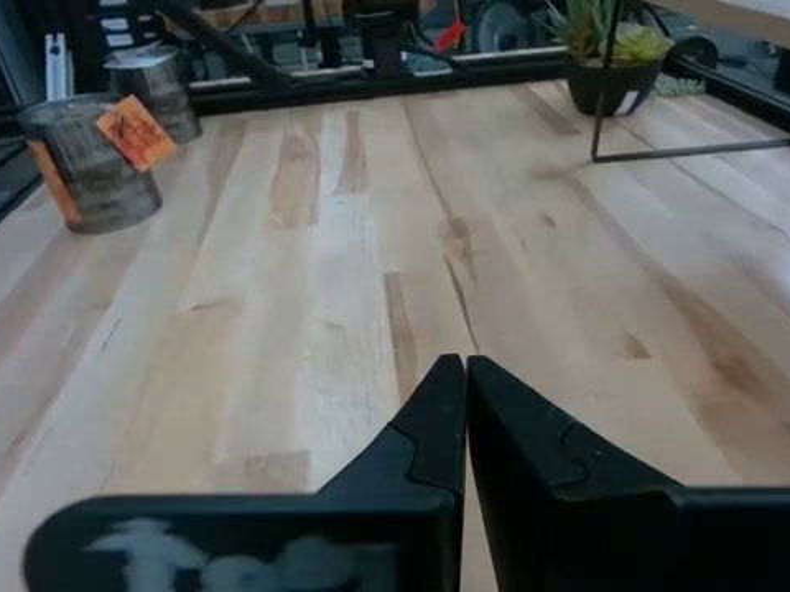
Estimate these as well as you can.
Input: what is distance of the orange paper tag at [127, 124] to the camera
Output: 15.9 inches
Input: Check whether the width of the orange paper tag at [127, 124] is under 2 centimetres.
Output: nope
